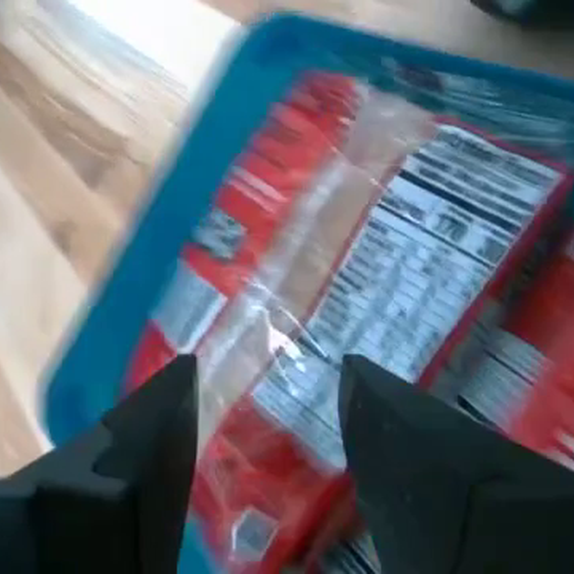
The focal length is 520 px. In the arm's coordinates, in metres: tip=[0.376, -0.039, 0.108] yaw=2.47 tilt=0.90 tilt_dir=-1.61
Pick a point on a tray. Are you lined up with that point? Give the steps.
Tray: pixel (136, 303)
Spot straight below the gripper: (400, 408)
Gap right in the image ≈ -0.112 m
Gap up in the image ≈ 0.053 m
Image right, in the arm's axes = (cos(yaw), sin(yaw)) = (cos(2.47), sin(2.47)) = (-0.783, 0.622)
Image up, in the arm's axes = (-sin(yaw), cos(yaw)) = (-0.622, -0.783)
Move = gap right · image right + gap up · image up = -0.112 · (-0.783, 0.622) + 0.053 · (-0.622, -0.783) = (0.055, -0.111) m
Target = tip + move = (0.376, -0.039) + (0.055, -0.111) = (0.431, -0.150) m
Distance to move = √(0.055² + (-0.111)²) = 0.124 m
Lined up (within 0.02 m)? 0.124 ≥ 0.02, so no
